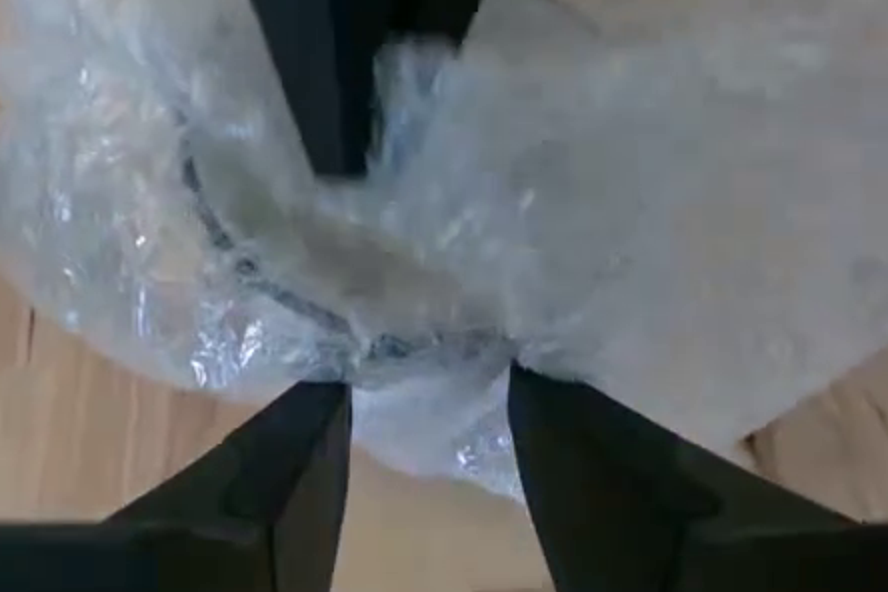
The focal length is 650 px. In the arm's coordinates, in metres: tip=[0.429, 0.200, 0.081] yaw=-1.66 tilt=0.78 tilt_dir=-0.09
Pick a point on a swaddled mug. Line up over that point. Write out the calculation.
Swaddled mug: at (305, 239)
Going straight down, the gripper lands at: (445, 389)
Gap right in the picture ≈ -0.023 m
Gap up in the picture ≈ 0.019 m
Picture right, in the arm's axes = (cos(yaw), sin(yaw)) = (cos(-1.66), sin(-1.66)) = (-0.089, -0.996)
Picture up, in the arm's axes = (-sin(yaw), cos(yaw)) = (0.996, -0.089)
Move = gap right × picture right + gap up × picture up = -0.023 × (-0.089, -0.996) + 0.019 × (0.996, -0.089) = (0.021, 0.021) m
New position = tip + move = (0.429, 0.200) + (0.021, 0.021) = (0.450, 0.221) m
Distance to move = √(0.021² + 0.021²) = 0.030 m
Lined up before moving (within 0.02 m)? 0.030 ≥ 0.02, so no
